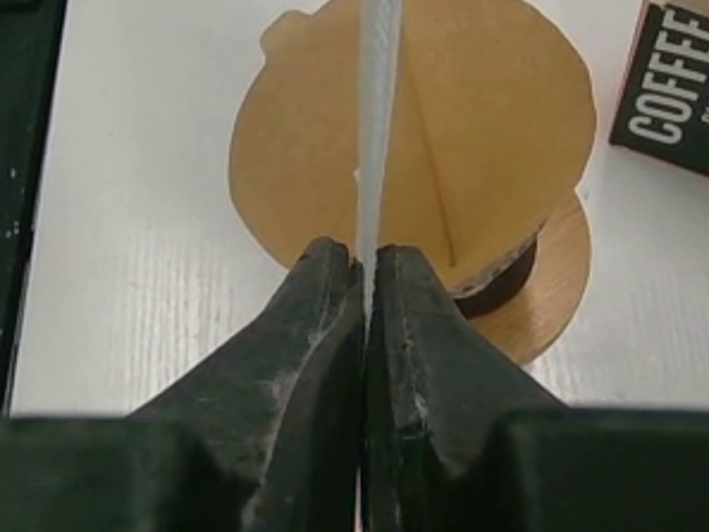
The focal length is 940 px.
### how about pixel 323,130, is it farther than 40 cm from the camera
No

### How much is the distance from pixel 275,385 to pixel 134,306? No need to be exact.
42 cm

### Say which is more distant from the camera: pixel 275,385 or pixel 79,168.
Pixel 79,168

